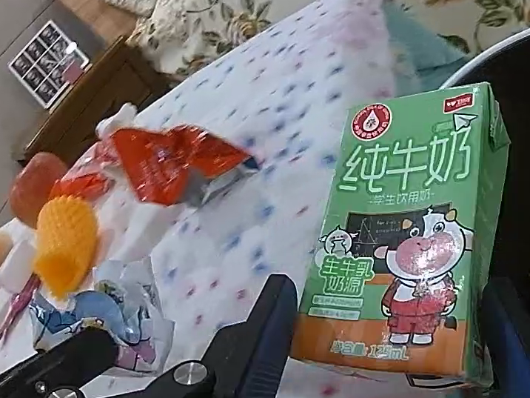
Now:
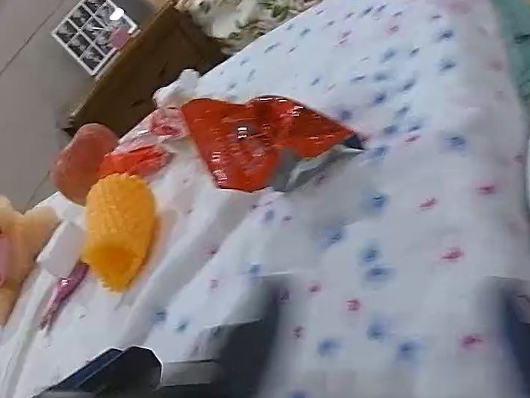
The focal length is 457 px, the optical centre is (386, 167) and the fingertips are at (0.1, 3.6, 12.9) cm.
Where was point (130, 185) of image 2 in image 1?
[75, 206]
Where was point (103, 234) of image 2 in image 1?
[51, 248]
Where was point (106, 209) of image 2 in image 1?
[53, 226]
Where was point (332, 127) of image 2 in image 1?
[232, 151]
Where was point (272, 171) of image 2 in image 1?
[184, 188]
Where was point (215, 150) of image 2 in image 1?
[139, 171]
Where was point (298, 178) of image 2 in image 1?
[209, 196]
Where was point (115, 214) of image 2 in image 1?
[61, 230]
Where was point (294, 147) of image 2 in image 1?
[200, 166]
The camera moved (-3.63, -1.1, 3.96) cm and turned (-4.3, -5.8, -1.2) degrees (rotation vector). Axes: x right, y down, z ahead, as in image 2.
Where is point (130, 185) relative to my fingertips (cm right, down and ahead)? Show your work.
Same point in image 1: (75, 206)
Lens distortion: too large to triangulate
Depth ≈ 30.1 cm
Right of the camera ≈ -18.9 cm
Down from the camera ≈ 1.3 cm
From the fingertips = (right, down, depth) - fingertips = (-18.9, 1.3, 30.1) - (0.1, 3.6, 12.9) = (-19.0, -2.3, 17.2) cm
Between the fingers? no
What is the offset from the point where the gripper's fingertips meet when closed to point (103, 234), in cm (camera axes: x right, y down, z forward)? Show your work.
Same point in image 1: (51, 248)
Lens distortion: too large to triangulate
Depth ≈ 26.5 cm
Right of the camera ≈ -19.2 cm
Down from the camera ≈ 4.5 cm
From the fingertips = (right, down, depth) - fingertips = (-19.2, 4.5, 26.5) - (0.1, 3.6, 12.9) = (-19.3, 0.9, 13.6) cm
Between the fingers? no
